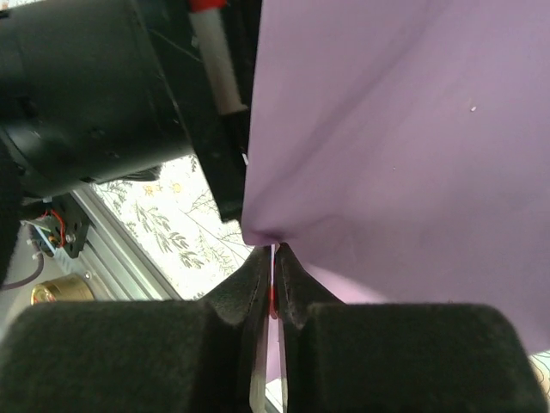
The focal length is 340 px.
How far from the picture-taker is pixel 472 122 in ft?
0.539

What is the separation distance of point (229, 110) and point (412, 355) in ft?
0.271

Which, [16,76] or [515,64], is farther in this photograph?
[515,64]

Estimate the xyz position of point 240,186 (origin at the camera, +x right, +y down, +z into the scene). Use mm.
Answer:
(-12, -6, 114)

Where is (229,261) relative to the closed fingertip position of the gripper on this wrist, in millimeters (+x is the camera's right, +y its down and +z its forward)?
(-37, 28, 132)

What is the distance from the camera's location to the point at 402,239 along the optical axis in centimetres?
19.5

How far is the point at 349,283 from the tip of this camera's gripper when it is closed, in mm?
85

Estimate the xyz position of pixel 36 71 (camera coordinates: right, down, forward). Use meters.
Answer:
(-0.062, -0.034, 0.086)

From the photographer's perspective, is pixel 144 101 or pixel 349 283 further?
pixel 349 283

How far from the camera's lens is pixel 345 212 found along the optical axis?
19.4 centimetres

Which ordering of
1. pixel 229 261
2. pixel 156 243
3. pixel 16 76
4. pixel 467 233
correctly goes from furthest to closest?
1. pixel 156 243
2. pixel 229 261
3. pixel 467 233
4. pixel 16 76

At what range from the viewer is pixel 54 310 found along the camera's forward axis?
34mm

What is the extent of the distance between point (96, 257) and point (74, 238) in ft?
0.120

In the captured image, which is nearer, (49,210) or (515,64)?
(515,64)

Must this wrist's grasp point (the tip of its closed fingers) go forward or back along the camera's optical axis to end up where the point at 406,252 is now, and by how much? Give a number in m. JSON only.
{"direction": "forward", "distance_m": 0.047}

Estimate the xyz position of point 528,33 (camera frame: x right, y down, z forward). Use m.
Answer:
(0.109, -0.074, 0.145)

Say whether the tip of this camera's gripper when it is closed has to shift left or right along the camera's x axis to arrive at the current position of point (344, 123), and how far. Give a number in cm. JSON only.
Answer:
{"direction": "right", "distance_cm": 3.3}

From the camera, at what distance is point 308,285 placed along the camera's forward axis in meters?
0.093

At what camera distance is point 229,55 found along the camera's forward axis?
8.6cm

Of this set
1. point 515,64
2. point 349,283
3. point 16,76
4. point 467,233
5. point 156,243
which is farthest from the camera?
point 156,243

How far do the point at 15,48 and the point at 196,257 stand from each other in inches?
9.27

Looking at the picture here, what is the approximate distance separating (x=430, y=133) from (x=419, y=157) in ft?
0.043

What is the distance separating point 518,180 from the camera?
16.0 centimetres

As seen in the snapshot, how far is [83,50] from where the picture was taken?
0.087m

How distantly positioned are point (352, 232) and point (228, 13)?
14.7 centimetres

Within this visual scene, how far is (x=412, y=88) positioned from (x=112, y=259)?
36.4 centimetres

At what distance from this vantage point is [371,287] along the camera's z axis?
0.209 m
